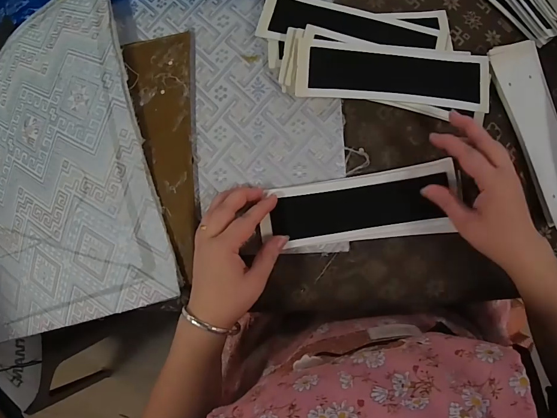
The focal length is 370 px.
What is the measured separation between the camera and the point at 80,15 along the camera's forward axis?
39.3 centimetres

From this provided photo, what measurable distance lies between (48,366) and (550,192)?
44.19 inches

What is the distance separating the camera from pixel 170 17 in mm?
401

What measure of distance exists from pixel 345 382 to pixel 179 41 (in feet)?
1.284

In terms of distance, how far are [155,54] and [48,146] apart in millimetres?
184

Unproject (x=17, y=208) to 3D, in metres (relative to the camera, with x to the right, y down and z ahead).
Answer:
(-0.361, 0.000, 0.417)

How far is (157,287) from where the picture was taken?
1.264 feet

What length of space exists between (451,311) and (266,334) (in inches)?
9.07

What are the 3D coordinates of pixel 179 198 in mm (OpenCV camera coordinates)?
(-107, -12, 391)

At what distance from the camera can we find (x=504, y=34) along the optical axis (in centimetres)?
34.6

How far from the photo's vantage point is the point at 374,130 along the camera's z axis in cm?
37.0

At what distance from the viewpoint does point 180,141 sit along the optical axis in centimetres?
39.1

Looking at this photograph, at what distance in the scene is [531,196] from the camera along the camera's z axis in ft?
1.136

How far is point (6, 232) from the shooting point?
424 millimetres

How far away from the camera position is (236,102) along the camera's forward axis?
390 millimetres

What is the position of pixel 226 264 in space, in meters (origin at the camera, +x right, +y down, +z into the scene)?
(-0.048, 0.051, 0.334)

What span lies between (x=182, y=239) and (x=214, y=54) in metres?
0.212
